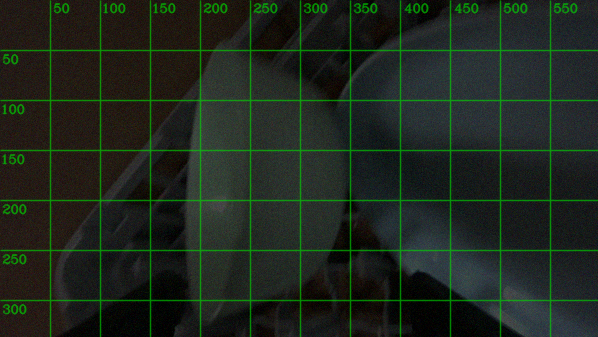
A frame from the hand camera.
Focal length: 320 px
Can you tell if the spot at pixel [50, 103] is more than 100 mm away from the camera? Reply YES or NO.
YES

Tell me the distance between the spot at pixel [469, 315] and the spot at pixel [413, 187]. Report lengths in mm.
105

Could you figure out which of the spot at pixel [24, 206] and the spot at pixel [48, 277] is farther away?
spot at pixel [48, 277]

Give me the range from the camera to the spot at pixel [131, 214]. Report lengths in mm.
246

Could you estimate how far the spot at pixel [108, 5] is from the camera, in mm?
184

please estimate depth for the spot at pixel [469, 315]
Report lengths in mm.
66

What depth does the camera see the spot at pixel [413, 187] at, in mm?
167

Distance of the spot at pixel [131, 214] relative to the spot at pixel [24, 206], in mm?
66

